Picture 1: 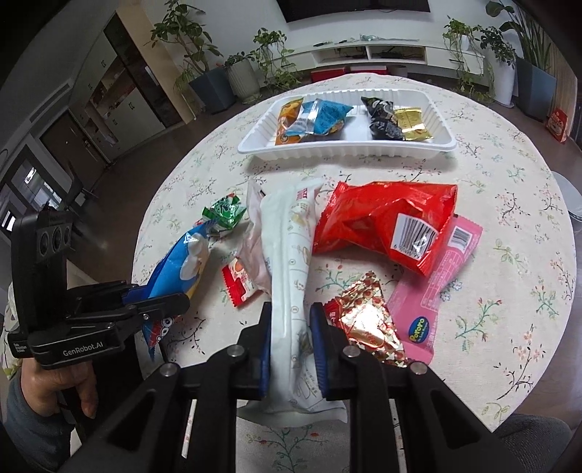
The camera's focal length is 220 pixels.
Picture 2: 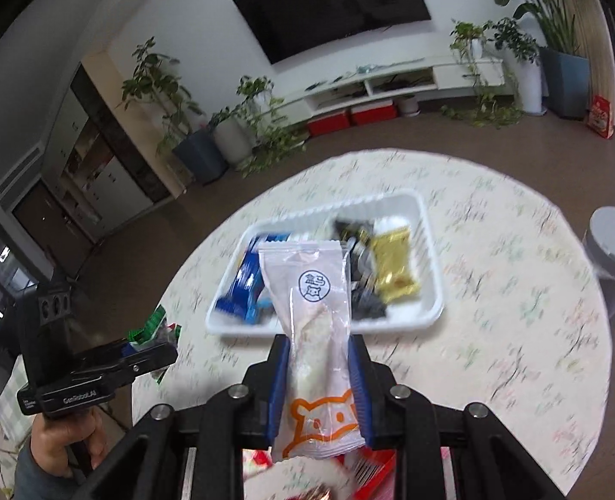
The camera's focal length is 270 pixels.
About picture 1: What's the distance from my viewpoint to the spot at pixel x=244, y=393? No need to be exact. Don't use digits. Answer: six centimetres
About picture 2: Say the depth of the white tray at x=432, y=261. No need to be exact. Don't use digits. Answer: twenty-three centimetres
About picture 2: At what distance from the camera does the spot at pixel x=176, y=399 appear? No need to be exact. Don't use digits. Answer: twenty-seven centimetres
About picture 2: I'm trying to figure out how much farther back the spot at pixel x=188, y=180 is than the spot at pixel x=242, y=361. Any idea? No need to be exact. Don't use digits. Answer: two hundred forty-five centimetres
